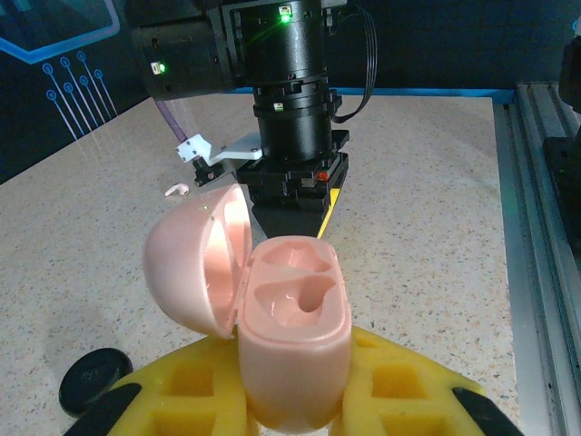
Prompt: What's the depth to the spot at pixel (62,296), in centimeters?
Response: Roughly 34.3 centimeters.

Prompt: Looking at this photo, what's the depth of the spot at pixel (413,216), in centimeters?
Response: Roughly 36.7 centimeters.

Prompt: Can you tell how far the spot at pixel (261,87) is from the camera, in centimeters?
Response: Roughly 24.5 centimeters.

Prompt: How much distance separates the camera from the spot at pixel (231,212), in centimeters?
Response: Roughly 8.1 centimeters.

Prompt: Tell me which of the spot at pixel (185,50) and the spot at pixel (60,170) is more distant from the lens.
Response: The spot at pixel (60,170).

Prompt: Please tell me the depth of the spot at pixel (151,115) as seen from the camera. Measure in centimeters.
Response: Roughly 71.3 centimeters.

